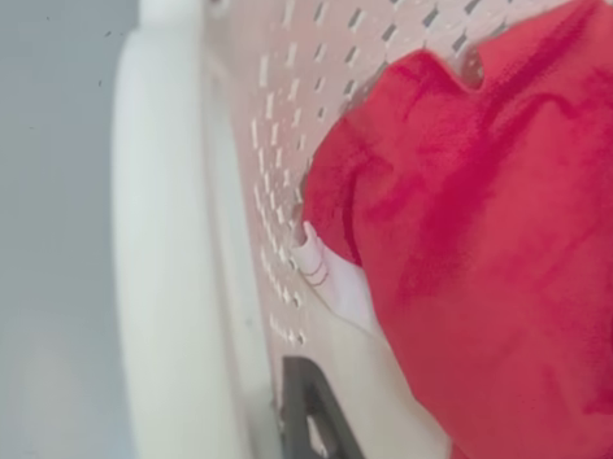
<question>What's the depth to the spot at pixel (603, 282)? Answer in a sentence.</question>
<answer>It's about 18.6 centimeters away.</answer>
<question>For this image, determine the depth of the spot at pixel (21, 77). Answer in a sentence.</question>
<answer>The camera is 23.5 centimeters from the spot at pixel (21, 77).</answer>
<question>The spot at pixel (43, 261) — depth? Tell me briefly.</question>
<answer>About 22.4 centimeters.</answer>
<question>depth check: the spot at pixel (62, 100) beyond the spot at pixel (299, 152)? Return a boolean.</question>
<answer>True</answer>
